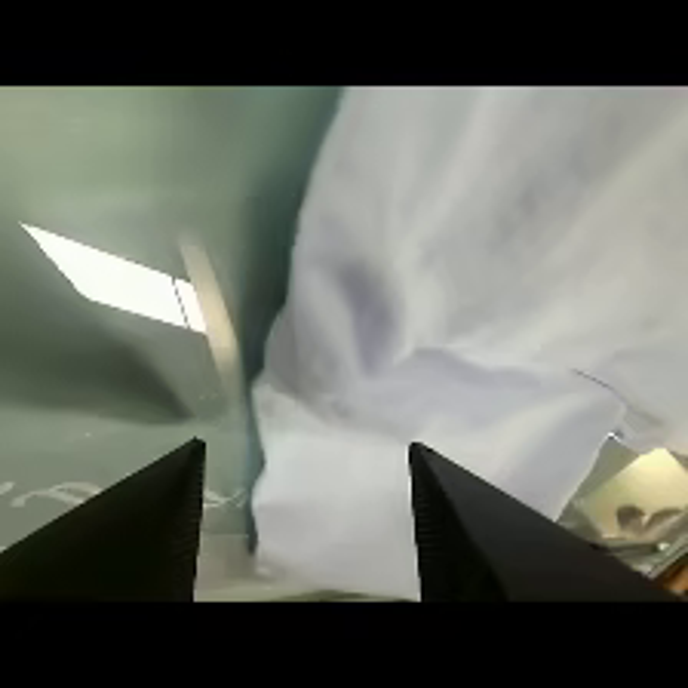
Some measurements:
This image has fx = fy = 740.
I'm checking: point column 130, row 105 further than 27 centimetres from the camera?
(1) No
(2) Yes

1

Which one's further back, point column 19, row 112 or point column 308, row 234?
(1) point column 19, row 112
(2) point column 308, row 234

2

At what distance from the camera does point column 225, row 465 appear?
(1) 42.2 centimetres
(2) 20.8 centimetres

2

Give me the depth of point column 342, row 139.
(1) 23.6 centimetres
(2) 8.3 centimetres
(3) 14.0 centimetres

3

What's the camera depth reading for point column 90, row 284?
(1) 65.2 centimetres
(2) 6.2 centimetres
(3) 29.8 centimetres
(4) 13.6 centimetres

4

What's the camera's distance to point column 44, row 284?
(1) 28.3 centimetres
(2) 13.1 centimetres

2

